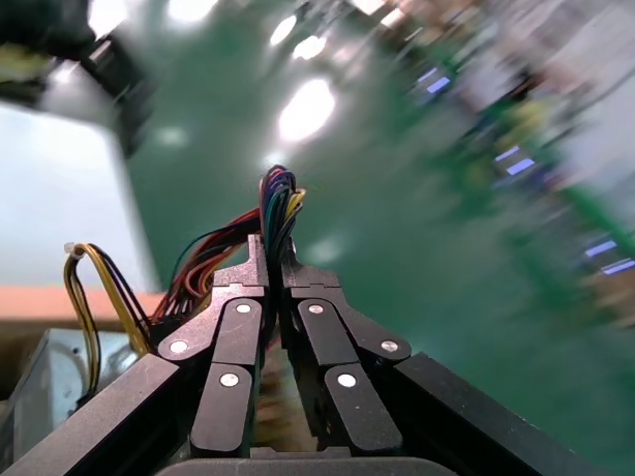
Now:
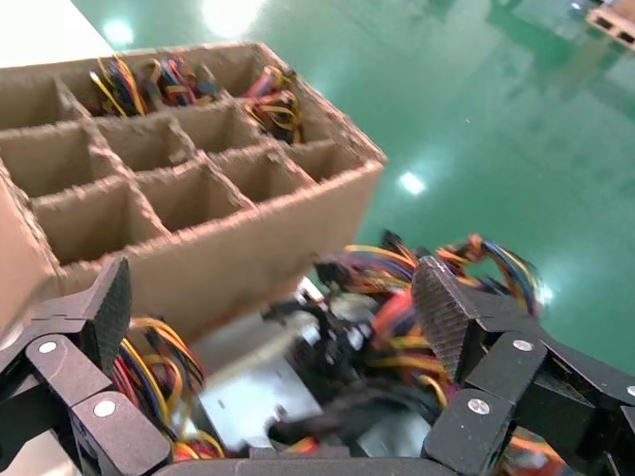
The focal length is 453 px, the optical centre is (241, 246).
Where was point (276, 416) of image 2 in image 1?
out of view
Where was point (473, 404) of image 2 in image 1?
on the gripper
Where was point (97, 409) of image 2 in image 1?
on the gripper
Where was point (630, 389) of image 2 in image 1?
on the gripper
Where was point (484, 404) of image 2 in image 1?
on the gripper
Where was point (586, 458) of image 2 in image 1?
on the gripper
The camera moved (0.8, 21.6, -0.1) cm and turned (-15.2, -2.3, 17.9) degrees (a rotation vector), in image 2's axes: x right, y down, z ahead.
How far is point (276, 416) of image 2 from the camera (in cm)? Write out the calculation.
Same point in image 1: out of view, so can't triangulate
Depth ≈ 32.2 cm
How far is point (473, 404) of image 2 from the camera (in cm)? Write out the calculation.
Same point in image 1: it moves with the camera, so can't triangulate
Depth ≈ 8.0 cm
